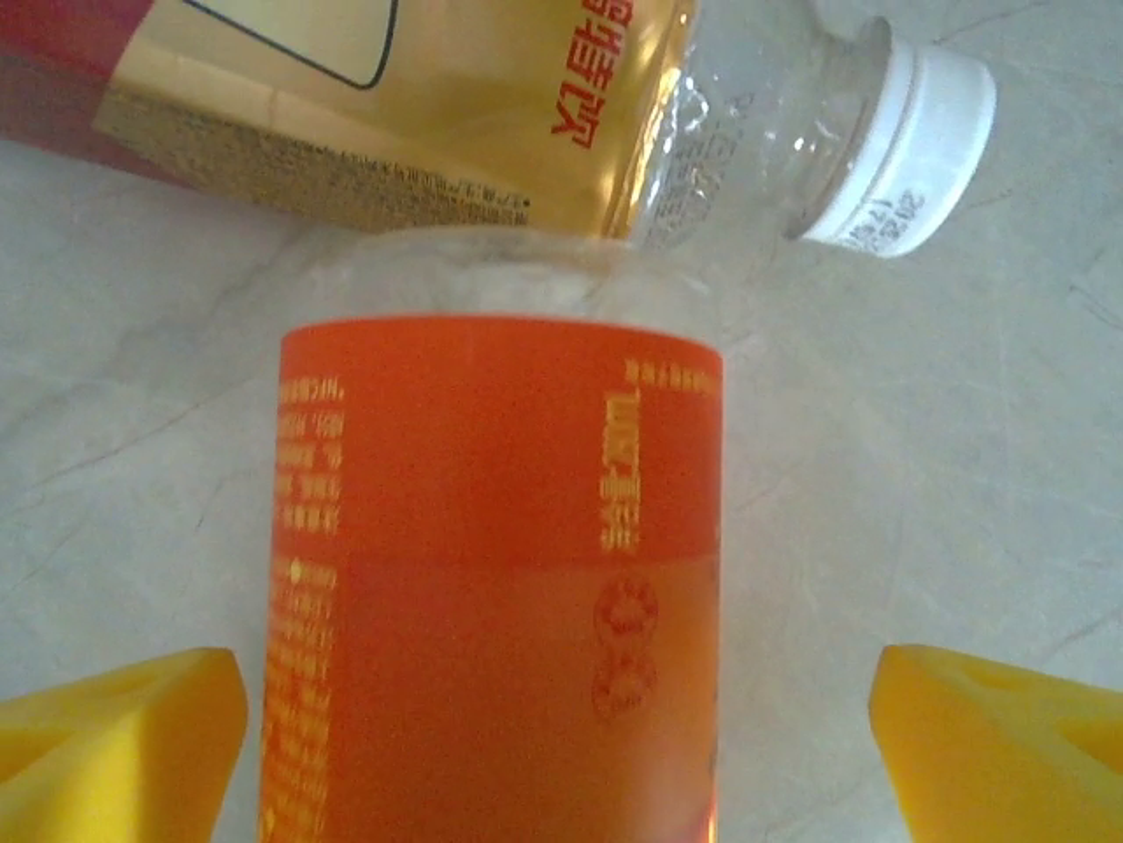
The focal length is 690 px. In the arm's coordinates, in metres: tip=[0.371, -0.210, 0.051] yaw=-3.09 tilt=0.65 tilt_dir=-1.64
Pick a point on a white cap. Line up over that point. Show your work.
White cap: at (902, 150)
Spot straight below the gripper: (557, 684)
Offset right in the image: about 0.047 m
Offset up in the image: about 0.071 m
Image right, in the arm's axes = (cos(yaw), sin(yaw)) = (cos(-3.09), sin(-3.09)) = (-0.999, -0.052)
Image up, in the arm's axes = (-sin(yaw), cos(yaw)) = (0.052, -0.999)
Move = offset right * image right + offset up * image up = 0.047 * (-0.999, -0.052) + 0.071 * (0.052, -0.999) = (-0.043, -0.073) m
New position = tip + move = (0.371, -0.210) + (-0.043, -0.073) = (0.328, -0.283) m
Length of the move = sqrt((-0.043)^2 + (-0.073)^2) = 0.085 m
Lined up to begin with (within 0.02 m)? 0.085 >= 0.02, so no
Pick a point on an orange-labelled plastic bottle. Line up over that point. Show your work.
Orange-labelled plastic bottle: at (500, 596)
Spot straight below the gripper: (557, 684)
Offset right in the image: about -0.007 m
Offset up in the image: about 0.013 m
Image right, in the arm's axes = (cos(yaw), sin(yaw)) = (cos(-3.09), sin(-3.09)) = (-0.999, -0.052)
Image up, in the arm's axes = (-sin(yaw), cos(yaw)) = (0.052, -0.999)
Move = offset right * image right + offset up * image up = -0.007 * (-0.999, -0.052) + 0.013 * (0.052, -0.999) = (0.008, -0.013) m
New position = tip + move = (0.371, -0.210) + (0.008, -0.013) = (0.379, -0.223) m
Length of the move = sqrt(0.008^2 + (-0.013)^2) = 0.015 m
Lined up to begin with (within 0.02 m)? 0.015 < 0.02, so yes
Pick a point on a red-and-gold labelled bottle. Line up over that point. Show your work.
Red-and-gold labelled bottle: at (437, 106)
Spot straight below the gripper: (557, 684)
Offset right in the image: about -0.015 m
Offset up in the image: about 0.070 m
Image right, in the arm's axes = (cos(yaw), sin(yaw)) = (cos(-3.09), sin(-3.09)) = (-0.999, -0.052)
Image up, in the arm's axes = (-sin(yaw), cos(yaw)) = (0.052, -0.999)
Move = offset right * image right + offset up * image up = -0.015 * (-0.999, -0.052) + 0.070 * (0.052, -0.999) = (0.019, -0.069) m
New position = tip + move = (0.371, -0.210) + (0.019, -0.069) = (0.390, -0.279) m
Length of the move = sqrt(0.019^2 + (-0.069)^2) = 0.072 m
Lined up to begin with (within 0.02 m)? 0.072 >= 0.02, so no
